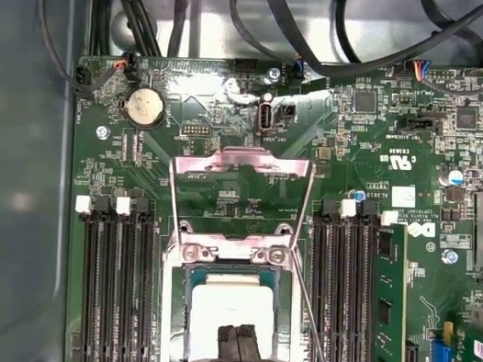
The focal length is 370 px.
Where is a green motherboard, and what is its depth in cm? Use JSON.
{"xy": [349, 178], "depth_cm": 20.4}
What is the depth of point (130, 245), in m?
0.199
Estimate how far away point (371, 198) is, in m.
0.204
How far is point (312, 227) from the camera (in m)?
0.202
